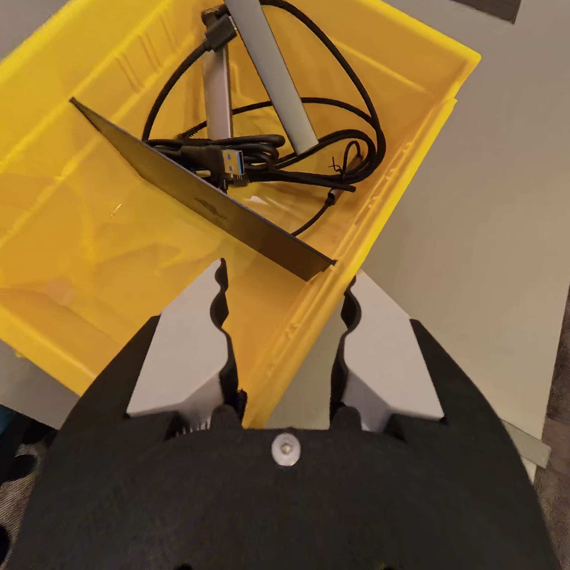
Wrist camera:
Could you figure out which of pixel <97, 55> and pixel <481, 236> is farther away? pixel <481, 236>
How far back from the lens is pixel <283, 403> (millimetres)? 197
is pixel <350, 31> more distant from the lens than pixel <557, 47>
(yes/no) no
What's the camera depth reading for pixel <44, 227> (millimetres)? 169
